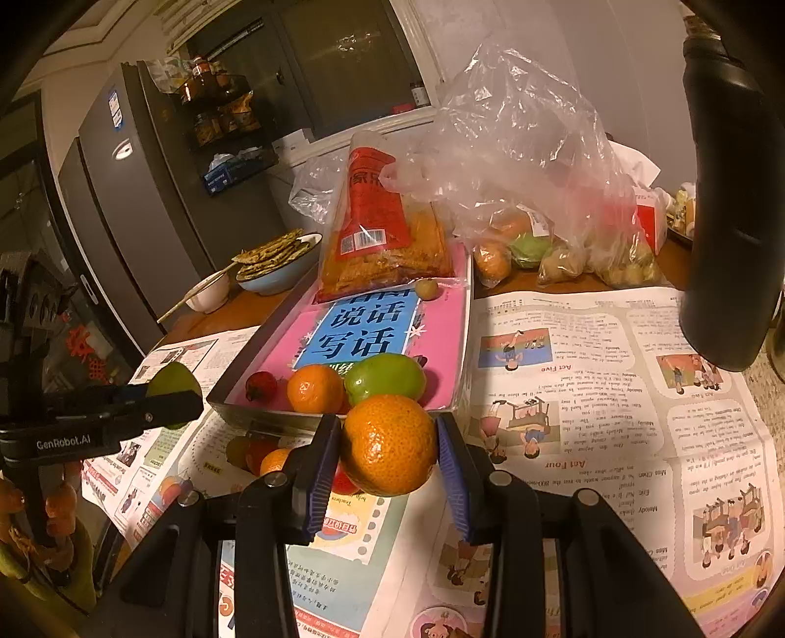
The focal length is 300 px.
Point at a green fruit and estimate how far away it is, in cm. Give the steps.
Position in the image: (388, 373)
Endpoints: (344, 381), (424, 374)
Size in pixels = sqrt((424 - 344)**2 + (381 - 374)**2) = 80 px
True size ~ 5.2 cm
Distance = focal length * true size / size in pixels = 300 * 5.2 / 80 = 19.5 cm
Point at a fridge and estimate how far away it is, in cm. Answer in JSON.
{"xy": [151, 231], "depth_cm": 77.5}
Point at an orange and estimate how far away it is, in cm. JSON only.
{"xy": [388, 439], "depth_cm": 10.2}
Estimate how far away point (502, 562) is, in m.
0.048
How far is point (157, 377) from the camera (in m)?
0.157
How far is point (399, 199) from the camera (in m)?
0.356
